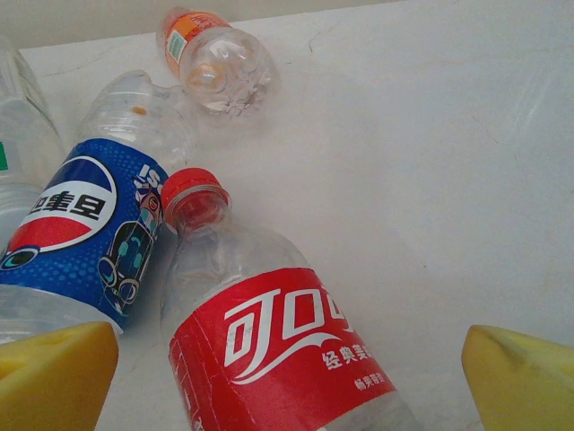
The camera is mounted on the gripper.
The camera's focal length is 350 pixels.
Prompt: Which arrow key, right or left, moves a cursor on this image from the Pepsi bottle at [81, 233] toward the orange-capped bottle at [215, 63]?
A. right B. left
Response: A. right

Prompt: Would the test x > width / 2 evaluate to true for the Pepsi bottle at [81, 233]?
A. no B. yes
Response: A. no

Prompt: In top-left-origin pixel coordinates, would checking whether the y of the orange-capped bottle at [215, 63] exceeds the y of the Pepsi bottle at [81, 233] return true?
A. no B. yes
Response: A. no

